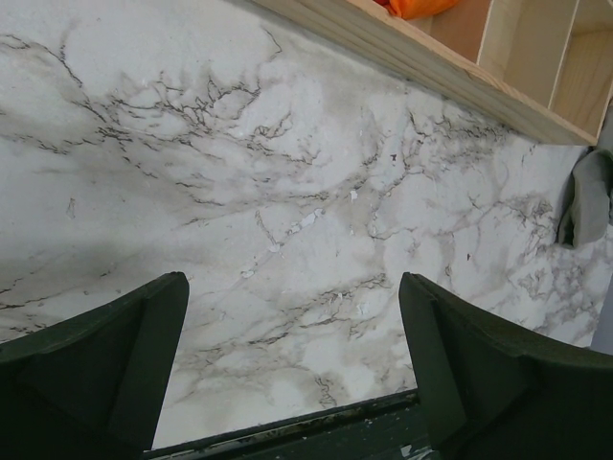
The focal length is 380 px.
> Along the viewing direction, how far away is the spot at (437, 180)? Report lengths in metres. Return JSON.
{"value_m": 0.322}
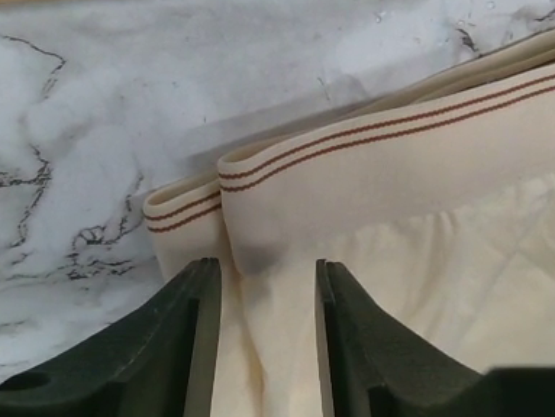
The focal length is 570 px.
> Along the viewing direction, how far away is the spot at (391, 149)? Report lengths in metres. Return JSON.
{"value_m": 0.166}
